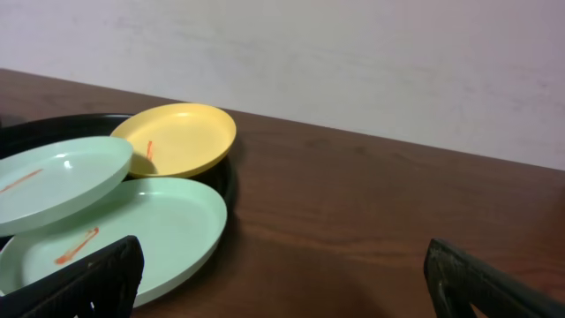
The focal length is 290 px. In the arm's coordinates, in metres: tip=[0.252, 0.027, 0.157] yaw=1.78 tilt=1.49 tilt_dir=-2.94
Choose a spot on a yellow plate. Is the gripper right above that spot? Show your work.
Yellow plate: pixel (181, 137)
Spot straight below the gripper: below the picture
Error right in the picture ≈ -0.143 m
Error up in the picture ≈ 0.335 m
Picture right, in the arm's axes = (cos(yaw), sin(yaw)) = (cos(1.78), sin(1.78)) = (-0.208, 0.978)
Picture up, in the arm's axes = (-sin(yaw), cos(yaw)) = (-0.978, -0.208)
Move = error right · picture right + error up · picture up = -0.143 · (-0.208, 0.978) + 0.335 · (-0.978, -0.208) = (-0.298, -0.210) m
Goal = tip + move = (0.252, 0.027) + (-0.298, -0.210) = (-0.046, -0.183) m
Distance to move = √((-0.298)² + (-0.210)²) = 0.365 m
Lined up (within 0.02 m)? 0.365 ≥ 0.02, so no
